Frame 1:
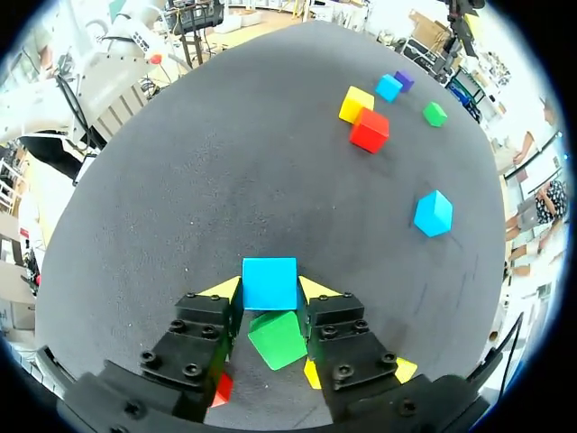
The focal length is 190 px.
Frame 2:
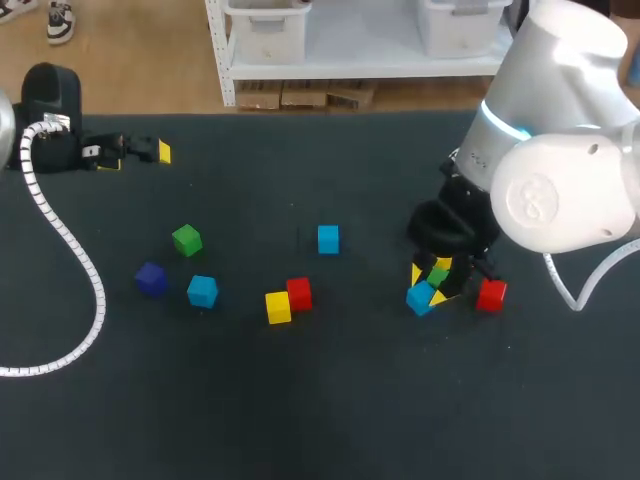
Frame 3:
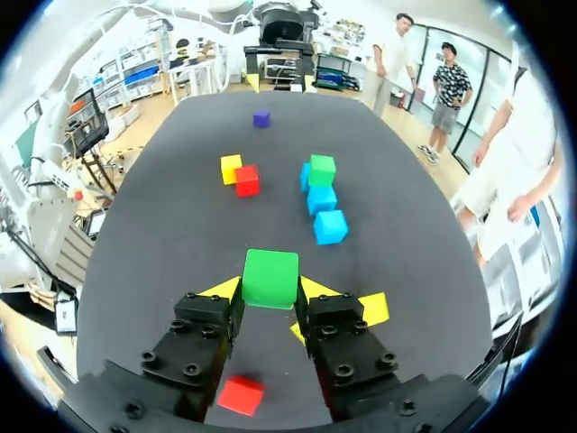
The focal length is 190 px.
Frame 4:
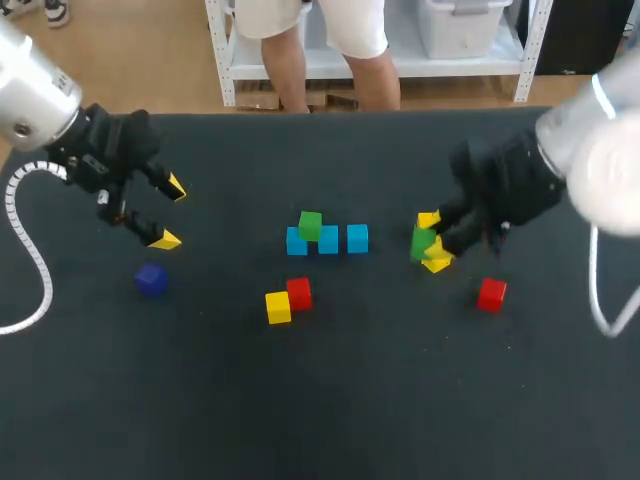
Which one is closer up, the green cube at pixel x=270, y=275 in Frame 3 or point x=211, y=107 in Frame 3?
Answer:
the green cube at pixel x=270, y=275 in Frame 3
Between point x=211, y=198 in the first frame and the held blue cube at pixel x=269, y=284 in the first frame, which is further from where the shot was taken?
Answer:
point x=211, y=198 in the first frame
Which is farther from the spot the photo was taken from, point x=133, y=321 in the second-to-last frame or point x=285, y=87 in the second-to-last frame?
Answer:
point x=285, y=87 in the second-to-last frame
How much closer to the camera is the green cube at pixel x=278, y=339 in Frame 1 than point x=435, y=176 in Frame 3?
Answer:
1484 millimetres
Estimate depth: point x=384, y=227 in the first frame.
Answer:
~145 millimetres
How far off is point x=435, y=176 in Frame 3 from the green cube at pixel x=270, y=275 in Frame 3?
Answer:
~2354 millimetres
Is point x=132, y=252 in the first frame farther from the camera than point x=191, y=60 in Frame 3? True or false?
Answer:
false
